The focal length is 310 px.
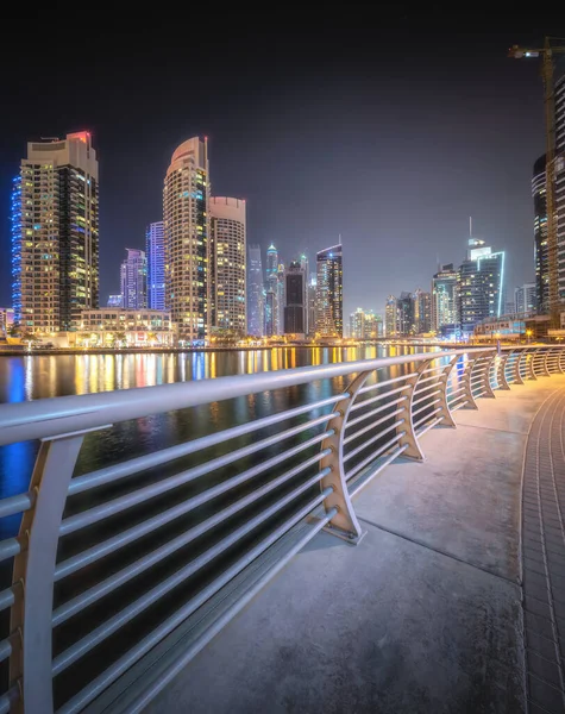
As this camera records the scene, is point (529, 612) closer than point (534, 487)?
Yes

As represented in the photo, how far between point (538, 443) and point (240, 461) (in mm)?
5932

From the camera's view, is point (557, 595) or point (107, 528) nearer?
point (557, 595)

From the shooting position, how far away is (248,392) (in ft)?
3.95

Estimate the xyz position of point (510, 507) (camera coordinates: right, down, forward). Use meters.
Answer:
(1.77, 1.17, 2.41)

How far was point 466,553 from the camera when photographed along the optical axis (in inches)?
75.7

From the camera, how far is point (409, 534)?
6.86 ft

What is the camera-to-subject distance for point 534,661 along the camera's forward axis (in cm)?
129

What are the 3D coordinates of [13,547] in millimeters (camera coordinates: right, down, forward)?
(-673, 478, 778)

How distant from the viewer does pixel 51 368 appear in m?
40.1

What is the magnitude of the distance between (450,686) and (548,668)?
0.43 m

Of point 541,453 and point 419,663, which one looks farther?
point 541,453

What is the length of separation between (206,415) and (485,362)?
10.6 meters

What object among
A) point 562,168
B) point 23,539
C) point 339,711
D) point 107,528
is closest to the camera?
point 23,539

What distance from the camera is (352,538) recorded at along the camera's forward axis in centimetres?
202

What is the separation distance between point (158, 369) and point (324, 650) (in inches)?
1492

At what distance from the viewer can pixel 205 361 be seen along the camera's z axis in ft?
173

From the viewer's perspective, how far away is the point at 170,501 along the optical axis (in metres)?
5.11

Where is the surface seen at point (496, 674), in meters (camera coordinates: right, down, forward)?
(0.86, 1.28, 1.25)

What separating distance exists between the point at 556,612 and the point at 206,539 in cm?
384

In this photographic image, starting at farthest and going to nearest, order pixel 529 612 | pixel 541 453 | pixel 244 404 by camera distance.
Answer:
pixel 244 404 → pixel 541 453 → pixel 529 612

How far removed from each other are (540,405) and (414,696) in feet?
20.2

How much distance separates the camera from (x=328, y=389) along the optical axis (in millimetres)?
20766
